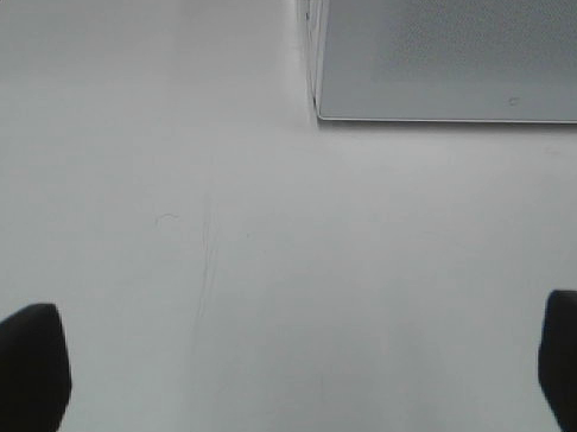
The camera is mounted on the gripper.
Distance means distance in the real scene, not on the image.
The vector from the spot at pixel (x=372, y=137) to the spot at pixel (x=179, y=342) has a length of 26 cm.
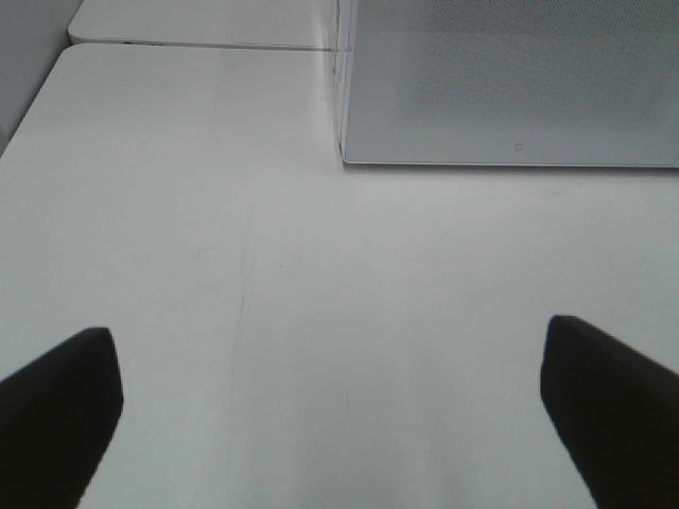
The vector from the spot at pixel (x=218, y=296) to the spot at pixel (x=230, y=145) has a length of 20 cm.
